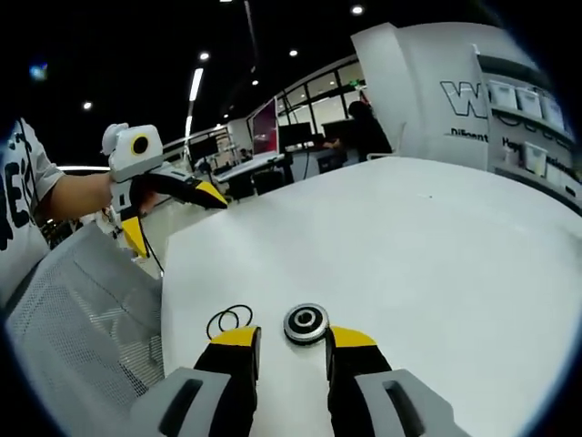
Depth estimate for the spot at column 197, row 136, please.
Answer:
~400.4 cm
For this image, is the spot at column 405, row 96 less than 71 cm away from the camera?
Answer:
no
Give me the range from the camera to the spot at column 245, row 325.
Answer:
~18.7 cm
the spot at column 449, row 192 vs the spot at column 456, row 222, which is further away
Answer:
the spot at column 449, row 192
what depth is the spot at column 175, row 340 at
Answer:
~17.4 cm
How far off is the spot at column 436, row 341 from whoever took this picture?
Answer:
~11.4 cm
